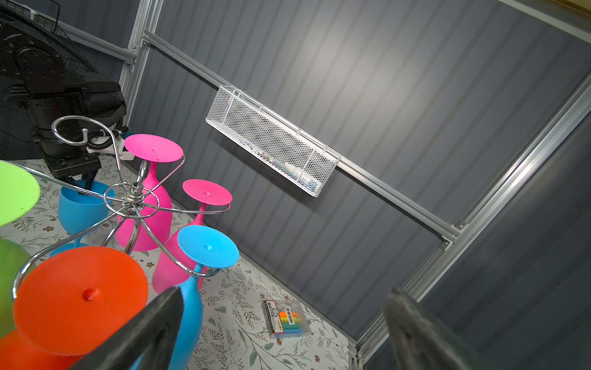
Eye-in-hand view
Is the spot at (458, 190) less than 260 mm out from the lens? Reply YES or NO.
NO
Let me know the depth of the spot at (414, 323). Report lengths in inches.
3.0 in
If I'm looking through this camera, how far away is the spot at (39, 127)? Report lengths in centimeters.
32.6 cm
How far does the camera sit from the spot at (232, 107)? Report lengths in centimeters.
58.2 cm
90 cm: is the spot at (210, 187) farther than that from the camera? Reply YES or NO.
NO
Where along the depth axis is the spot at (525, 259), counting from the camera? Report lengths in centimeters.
40.4 cm
